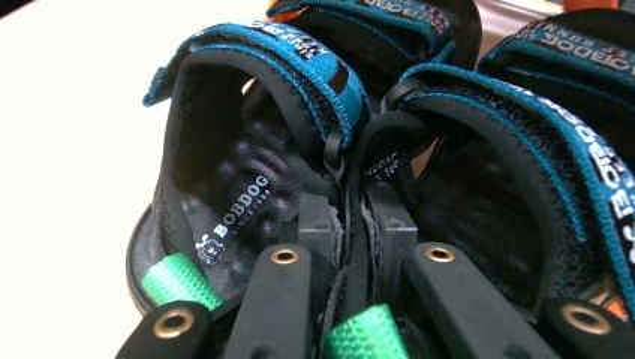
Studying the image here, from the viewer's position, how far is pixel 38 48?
0.301m

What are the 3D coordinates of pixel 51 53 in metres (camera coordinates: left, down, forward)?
(0.243, -0.116, 0.297)

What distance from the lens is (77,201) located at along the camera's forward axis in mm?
218

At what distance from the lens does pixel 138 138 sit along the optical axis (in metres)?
0.242

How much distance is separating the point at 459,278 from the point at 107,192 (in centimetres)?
23.2

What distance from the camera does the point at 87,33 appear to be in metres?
0.309

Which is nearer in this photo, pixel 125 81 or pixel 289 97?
pixel 289 97

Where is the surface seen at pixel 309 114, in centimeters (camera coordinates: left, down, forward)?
(0.2, -1.8, 9.0)

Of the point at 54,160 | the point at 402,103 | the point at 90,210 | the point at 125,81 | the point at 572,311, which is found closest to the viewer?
the point at 572,311

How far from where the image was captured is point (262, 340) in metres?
0.051

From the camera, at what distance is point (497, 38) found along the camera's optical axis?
10.70 inches

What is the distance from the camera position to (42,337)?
0.580ft

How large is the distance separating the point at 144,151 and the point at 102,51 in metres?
0.133

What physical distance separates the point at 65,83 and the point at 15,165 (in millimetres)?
83

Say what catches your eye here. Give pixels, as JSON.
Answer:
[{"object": "sandals", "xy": [247, 186]}]

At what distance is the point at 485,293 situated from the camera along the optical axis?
0.196 feet

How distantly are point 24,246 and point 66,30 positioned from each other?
0.733 ft

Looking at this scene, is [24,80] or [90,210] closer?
[90,210]
